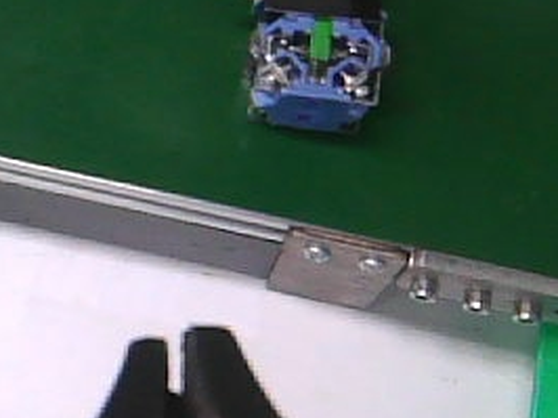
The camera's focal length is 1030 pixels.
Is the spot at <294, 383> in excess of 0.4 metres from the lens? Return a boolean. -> False
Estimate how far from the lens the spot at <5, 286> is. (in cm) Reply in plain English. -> From the viewpoint of this photo, the spot at <5, 286> is 33.7 centimetres away.
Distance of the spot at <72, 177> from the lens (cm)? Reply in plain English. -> Seen from the camera, the spot at <72, 177> lies at a depth of 28.1 centimetres.
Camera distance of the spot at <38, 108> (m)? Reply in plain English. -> The spot at <38, 108> is at a depth of 0.282 metres.
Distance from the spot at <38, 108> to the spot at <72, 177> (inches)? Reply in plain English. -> The Euclidean distance from the spot at <72, 177> to the spot at <38, 108> measures 0.9 inches.
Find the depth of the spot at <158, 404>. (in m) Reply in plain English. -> The depth of the spot at <158, 404> is 0.096 metres.
